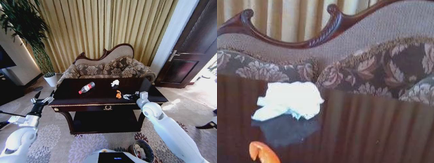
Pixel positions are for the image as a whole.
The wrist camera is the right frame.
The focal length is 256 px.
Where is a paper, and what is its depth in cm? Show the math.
Pixel: (288, 101)
Endpoints: (257, 102), (323, 100)
Size in the image = sqrt((323 - 257)^2 + (102 - 100)^2) = 66 px
Actual size ≈ 11.1 cm
Distance = focal length * actual size / size in the image = 256 * 11.1 / 66 = 43.1 cm
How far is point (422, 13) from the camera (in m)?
1.467
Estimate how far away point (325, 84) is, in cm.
144.8
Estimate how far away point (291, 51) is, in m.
1.696
